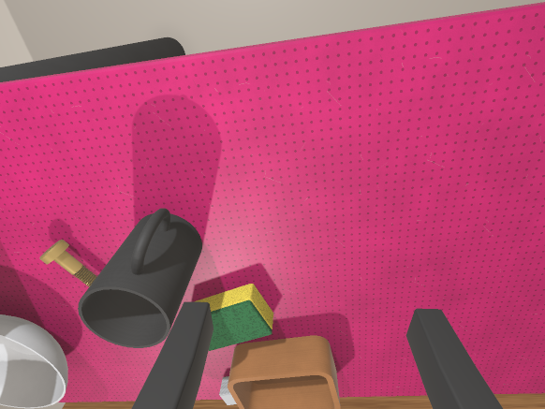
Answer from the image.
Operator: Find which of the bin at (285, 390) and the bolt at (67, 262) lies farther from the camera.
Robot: bin
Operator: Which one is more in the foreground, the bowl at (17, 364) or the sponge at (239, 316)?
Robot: sponge
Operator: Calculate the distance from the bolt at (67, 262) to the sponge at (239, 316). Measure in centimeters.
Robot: 21.0
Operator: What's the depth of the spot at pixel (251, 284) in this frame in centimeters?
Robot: 39.5
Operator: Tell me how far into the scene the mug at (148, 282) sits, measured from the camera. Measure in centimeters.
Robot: 27.1
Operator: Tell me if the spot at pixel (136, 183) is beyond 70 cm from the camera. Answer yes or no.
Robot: no
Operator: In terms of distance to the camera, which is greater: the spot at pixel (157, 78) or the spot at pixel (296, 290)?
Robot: spot at pixel (296, 290)
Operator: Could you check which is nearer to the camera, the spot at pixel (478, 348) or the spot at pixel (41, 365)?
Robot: spot at pixel (478, 348)
